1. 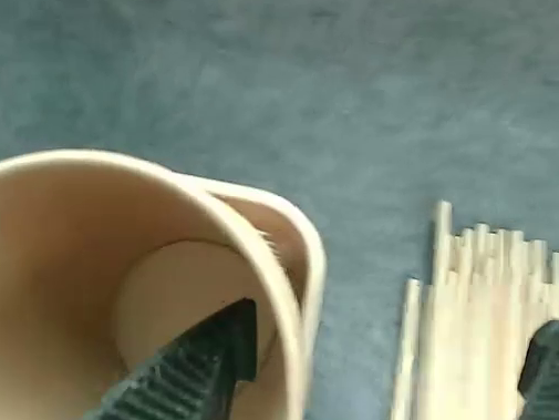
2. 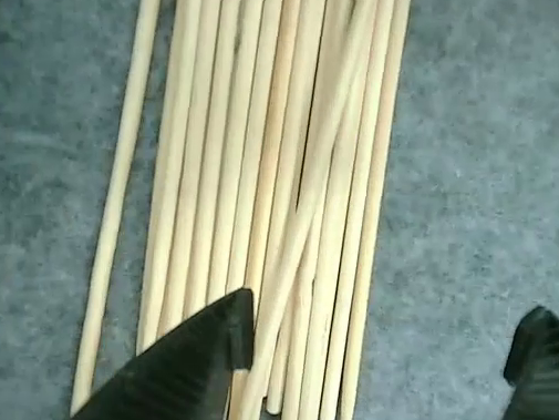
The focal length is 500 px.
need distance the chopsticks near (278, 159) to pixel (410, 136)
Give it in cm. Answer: 4.9 centimeters
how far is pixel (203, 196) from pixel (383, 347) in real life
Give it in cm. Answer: 8.7 centimeters
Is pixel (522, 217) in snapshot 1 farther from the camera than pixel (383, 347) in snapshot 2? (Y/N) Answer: Y
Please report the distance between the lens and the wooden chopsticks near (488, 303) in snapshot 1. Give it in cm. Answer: 25.5 centimeters
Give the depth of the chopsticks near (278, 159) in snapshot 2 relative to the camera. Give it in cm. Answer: 17.7 centimeters
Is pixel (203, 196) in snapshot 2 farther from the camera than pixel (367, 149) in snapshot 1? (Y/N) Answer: N
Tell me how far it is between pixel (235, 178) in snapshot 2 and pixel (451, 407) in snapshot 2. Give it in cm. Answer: 12.1 centimeters
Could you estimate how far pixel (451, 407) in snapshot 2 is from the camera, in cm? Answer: 19.2 centimeters
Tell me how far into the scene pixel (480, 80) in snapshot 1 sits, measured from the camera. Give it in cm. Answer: 28.3 centimeters
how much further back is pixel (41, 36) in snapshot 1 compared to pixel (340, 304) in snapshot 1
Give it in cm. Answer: 4.9 centimeters
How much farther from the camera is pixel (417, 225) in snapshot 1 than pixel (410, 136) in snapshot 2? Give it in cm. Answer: 8.9 centimeters
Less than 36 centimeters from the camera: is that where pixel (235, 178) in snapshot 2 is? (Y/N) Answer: Y
